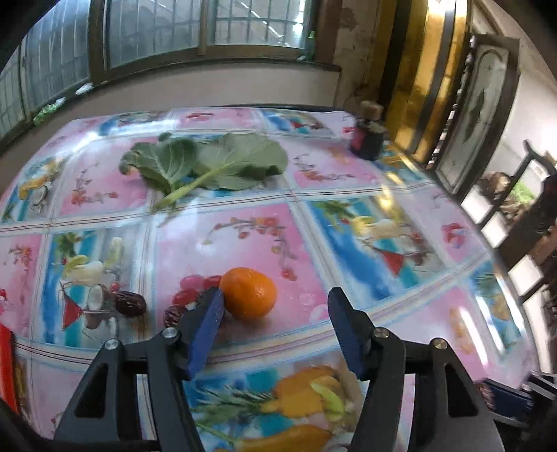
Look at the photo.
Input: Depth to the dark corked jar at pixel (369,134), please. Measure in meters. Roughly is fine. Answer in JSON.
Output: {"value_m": 0.28}
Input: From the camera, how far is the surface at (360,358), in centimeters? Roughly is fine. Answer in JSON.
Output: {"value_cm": 7}
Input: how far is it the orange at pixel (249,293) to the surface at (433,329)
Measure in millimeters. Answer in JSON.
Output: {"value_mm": 159}
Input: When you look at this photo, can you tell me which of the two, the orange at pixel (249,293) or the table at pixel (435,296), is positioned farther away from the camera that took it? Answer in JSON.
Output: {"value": "table"}
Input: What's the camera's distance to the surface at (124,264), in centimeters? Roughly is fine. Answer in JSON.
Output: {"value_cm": 15}
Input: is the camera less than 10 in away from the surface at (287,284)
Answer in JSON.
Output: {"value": true}
